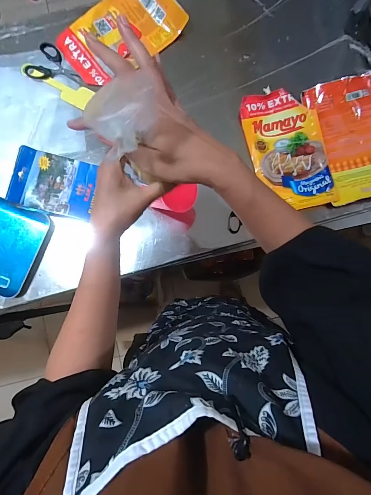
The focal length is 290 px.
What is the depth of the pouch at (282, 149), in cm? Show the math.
Edge pixels: (272, 91), (302, 209)
Actual size ≈ 25.3 cm
Apparent size = √((302 - 272)² + (209 - 91)²) = 122 px
Distance from the camera = focal length × actual size / apparent size = 290 × 25.3 / 122 = 60.1 cm
